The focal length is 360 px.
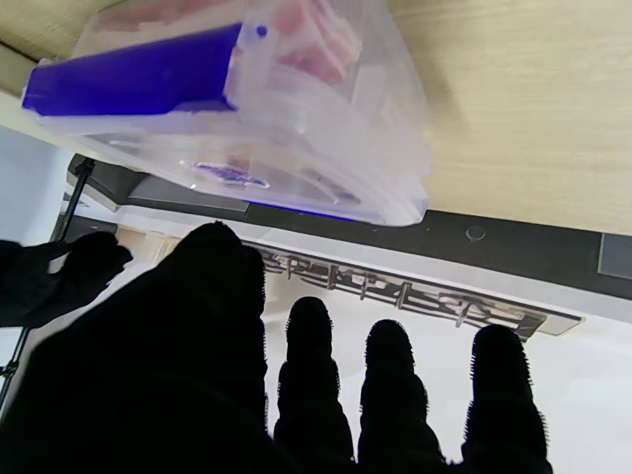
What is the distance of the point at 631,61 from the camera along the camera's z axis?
0.14m

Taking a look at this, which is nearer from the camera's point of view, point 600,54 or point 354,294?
point 600,54

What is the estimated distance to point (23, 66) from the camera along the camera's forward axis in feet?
1.03

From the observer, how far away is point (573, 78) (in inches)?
6.20

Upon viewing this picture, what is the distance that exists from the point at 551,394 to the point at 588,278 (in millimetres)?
127

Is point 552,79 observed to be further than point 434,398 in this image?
No

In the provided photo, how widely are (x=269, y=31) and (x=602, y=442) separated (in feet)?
1.55

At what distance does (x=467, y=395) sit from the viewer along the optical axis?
42.5cm

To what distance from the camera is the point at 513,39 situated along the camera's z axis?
144mm

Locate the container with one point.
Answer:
[251, 131]

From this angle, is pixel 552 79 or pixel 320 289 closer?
pixel 552 79

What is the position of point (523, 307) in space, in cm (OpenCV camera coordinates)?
(22.5, 7.7, 41.4)

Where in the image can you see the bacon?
(318, 47)

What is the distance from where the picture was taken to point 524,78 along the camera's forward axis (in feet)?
0.54

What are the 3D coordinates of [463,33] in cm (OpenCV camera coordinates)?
(5.7, -8.0, 14.7)

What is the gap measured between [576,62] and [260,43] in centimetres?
12.4

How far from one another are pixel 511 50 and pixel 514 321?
13.80 inches

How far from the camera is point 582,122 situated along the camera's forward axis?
0.611 feet

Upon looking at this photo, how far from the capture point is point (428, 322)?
0.46 m
